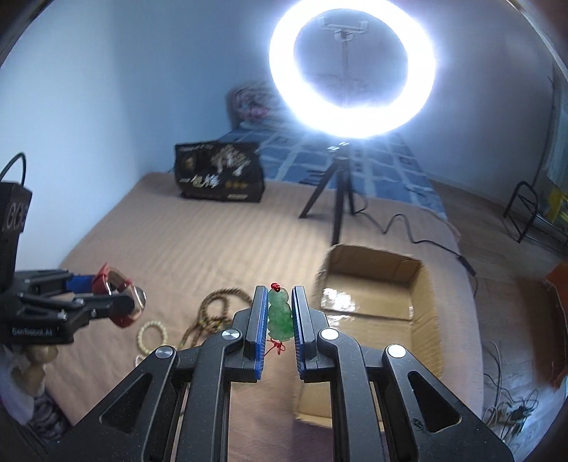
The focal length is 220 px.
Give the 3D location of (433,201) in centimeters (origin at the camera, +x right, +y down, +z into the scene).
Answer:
(49.8, -11.2, 57.2)

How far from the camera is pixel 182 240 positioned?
0.443 metres

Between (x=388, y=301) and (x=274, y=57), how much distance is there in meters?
0.445

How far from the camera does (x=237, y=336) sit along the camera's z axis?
78mm

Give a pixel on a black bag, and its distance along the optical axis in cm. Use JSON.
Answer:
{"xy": [220, 174], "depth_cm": 51.0}

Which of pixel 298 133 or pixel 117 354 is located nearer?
pixel 117 354

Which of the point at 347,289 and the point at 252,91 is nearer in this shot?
the point at 347,289

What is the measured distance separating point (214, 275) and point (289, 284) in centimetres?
13.3

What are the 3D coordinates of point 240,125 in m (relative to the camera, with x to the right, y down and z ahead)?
(-0.220, -0.619, 1.101)

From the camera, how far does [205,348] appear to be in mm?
69

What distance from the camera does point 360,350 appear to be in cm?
6.8

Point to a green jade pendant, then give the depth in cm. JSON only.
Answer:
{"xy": [279, 316], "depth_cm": 11.3}

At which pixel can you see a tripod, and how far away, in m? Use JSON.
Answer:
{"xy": [337, 203], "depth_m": 0.395}

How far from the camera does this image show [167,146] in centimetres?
72.9

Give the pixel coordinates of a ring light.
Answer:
[351,68]

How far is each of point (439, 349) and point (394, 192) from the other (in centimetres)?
51.7

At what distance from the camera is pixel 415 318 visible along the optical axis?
27.7 centimetres

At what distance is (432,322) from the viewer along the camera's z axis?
0.229 metres

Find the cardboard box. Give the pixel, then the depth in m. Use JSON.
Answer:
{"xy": [415, 270], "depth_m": 0.314}

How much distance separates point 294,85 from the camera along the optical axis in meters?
0.302

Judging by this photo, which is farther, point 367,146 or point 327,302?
point 367,146

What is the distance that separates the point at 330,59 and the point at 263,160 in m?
0.918
